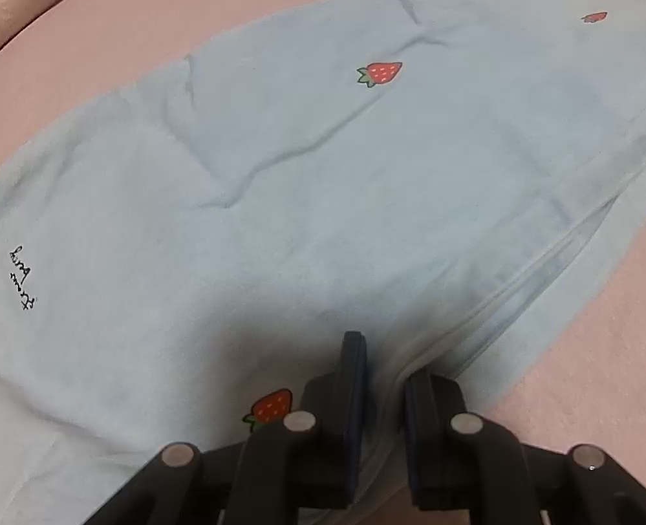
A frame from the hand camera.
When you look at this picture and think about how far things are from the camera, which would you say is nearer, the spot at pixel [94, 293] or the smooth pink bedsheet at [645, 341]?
The nearer one is the smooth pink bedsheet at [645, 341].
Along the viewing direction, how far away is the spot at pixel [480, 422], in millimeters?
Roughly 73 mm.
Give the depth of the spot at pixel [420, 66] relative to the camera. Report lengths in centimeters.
It's roughly 15.9 cm from the lens.
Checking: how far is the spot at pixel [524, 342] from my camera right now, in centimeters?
Maybe 10.9 cm.
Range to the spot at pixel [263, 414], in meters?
Depth: 0.111 m.
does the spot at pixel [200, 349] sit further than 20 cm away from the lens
No
